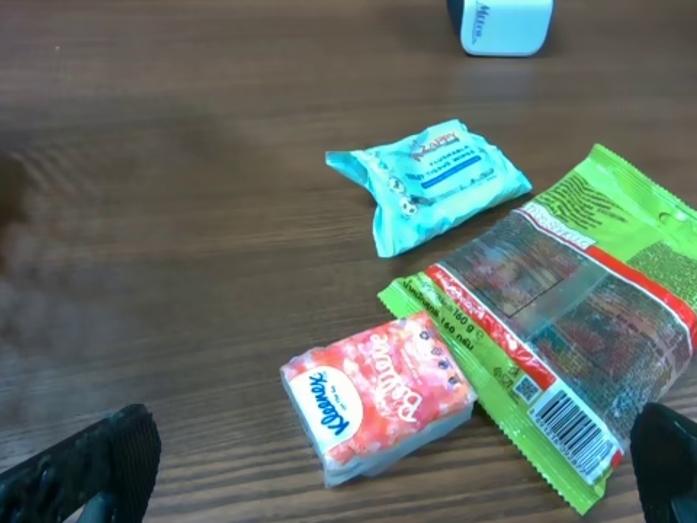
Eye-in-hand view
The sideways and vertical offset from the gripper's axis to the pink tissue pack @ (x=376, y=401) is 10 mm to the left and 70 mm down.
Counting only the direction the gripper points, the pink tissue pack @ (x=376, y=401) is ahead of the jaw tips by 84 mm.
